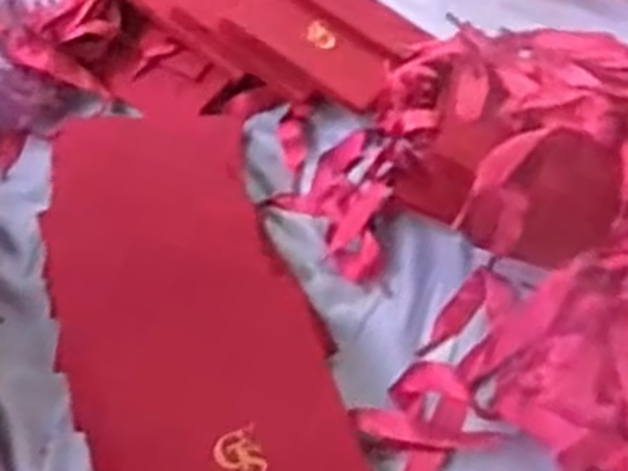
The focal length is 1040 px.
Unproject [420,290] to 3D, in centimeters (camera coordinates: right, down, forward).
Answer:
(7.5, 3.8, 74.3)

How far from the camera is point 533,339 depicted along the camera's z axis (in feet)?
2.308

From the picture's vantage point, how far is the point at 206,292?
681mm

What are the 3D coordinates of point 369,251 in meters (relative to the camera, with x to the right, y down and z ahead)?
(0.040, 0.011, 0.744)

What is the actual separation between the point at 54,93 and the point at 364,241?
288 mm

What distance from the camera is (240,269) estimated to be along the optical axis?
0.688m

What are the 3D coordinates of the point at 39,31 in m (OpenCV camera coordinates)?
(-0.224, -0.167, 0.834)

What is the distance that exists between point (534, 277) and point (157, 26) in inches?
14.68

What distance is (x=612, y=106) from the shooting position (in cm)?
72.7

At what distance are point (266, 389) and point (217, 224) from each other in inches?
4.91

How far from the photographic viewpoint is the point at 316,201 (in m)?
0.794

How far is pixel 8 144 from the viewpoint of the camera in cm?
82.8

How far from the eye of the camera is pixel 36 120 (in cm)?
83.1

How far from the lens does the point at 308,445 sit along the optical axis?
2.080 feet

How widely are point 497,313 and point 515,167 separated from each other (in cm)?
10.1

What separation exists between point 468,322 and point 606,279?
0.098 m

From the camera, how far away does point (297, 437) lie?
634 mm
